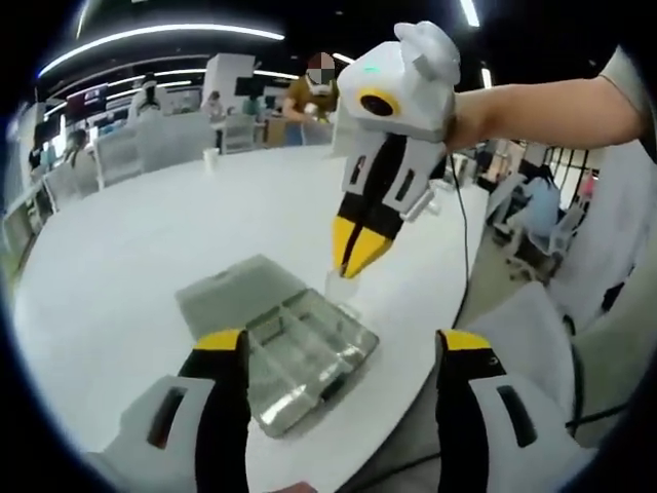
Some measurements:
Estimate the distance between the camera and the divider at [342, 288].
~19.0 centimetres

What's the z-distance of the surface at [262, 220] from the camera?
~48.6 centimetres

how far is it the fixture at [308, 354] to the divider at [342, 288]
~12.0 centimetres

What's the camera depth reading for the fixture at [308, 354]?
~24.2 centimetres

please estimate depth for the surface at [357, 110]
~13.9 centimetres

